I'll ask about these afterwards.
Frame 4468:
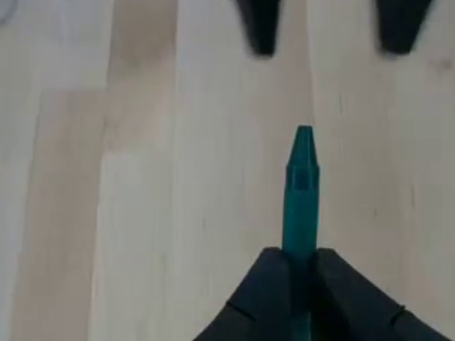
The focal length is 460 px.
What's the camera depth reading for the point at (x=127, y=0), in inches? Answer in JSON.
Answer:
{"value_in": 13.9}
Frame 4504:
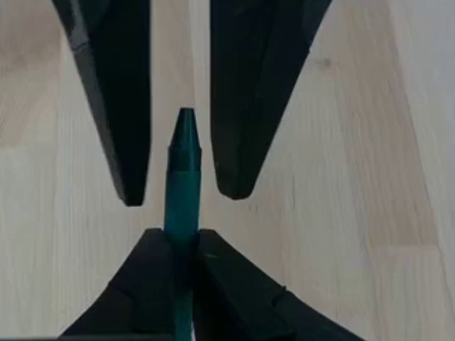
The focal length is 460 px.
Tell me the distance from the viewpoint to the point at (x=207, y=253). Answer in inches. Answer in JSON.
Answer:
{"value_in": 3.5}
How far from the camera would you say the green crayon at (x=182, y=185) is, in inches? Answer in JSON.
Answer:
{"value_in": 4.1}
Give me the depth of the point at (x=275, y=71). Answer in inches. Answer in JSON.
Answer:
{"value_in": 4.2}
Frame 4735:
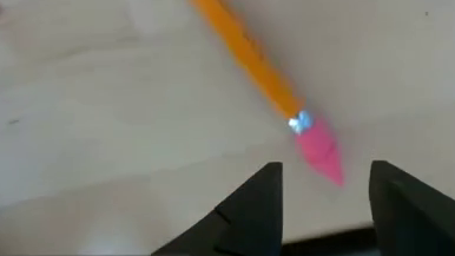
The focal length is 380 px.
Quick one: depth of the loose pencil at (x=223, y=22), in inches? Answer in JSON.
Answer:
{"value_in": 4.6}
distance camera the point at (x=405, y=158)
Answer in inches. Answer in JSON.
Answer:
{"value_in": 5.3}
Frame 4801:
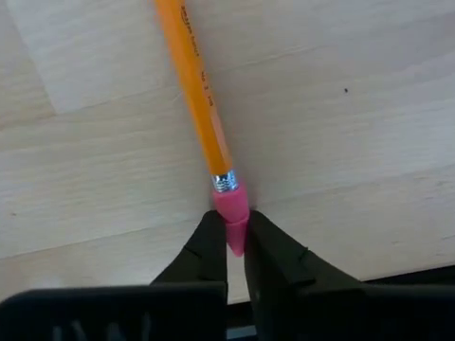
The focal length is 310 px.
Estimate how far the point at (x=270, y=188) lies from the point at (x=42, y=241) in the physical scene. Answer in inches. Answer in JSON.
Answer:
{"value_in": 3.3}
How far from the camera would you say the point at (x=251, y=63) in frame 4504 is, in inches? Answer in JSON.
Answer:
{"value_in": 4.3}
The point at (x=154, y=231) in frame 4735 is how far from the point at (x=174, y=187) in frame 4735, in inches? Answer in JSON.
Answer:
{"value_in": 1.0}
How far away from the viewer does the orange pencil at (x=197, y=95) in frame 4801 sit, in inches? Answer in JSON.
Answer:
{"value_in": 3.3}
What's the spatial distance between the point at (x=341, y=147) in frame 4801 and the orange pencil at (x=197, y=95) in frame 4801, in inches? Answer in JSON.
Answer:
{"value_in": 1.9}
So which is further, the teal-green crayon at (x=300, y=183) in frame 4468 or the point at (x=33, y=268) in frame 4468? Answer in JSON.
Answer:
{"value": "point at (x=33, y=268) in frame 4468"}
